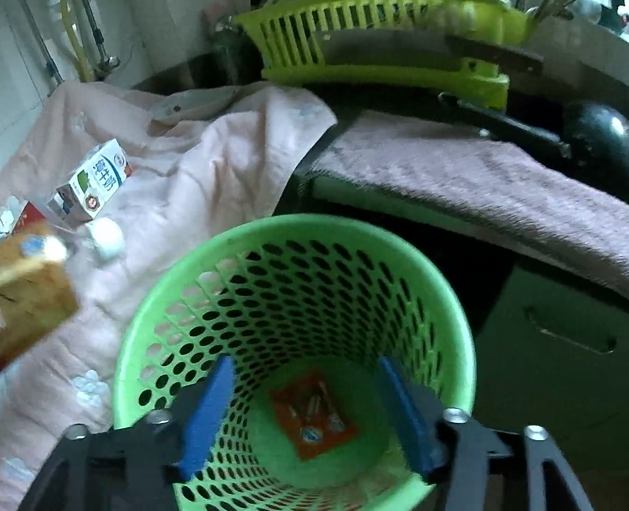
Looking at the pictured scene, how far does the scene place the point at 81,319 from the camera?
20.4 centimetres

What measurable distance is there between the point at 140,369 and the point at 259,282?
15.5cm

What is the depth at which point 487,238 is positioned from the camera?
21.1 centimetres

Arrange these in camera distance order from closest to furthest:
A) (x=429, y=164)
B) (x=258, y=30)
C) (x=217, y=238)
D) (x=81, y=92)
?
(x=429, y=164)
(x=217, y=238)
(x=258, y=30)
(x=81, y=92)

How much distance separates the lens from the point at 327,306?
33.6 cm

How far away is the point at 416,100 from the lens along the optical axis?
353mm

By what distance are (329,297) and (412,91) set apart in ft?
1.009

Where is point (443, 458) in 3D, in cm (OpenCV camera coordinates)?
(3.4, 5.0, 5.7)

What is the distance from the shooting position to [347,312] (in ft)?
1.074

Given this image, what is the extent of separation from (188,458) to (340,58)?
46.1 centimetres

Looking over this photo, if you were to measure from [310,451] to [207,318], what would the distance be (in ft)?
0.747

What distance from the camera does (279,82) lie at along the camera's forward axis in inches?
17.61

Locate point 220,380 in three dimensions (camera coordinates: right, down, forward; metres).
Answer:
(-0.034, 0.045, 0.097)

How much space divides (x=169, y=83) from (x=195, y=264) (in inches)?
26.31

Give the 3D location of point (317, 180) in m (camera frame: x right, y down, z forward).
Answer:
(0.003, -0.069, 0.268)

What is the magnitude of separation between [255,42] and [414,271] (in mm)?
456

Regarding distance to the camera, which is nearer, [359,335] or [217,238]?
[217,238]

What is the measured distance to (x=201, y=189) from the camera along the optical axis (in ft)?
0.978

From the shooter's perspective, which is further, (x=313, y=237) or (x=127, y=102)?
(x=127, y=102)

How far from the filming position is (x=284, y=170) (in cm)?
27.8

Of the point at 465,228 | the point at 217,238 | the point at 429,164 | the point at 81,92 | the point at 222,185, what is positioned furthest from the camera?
the point at 81,92

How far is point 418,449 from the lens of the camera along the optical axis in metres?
0.062
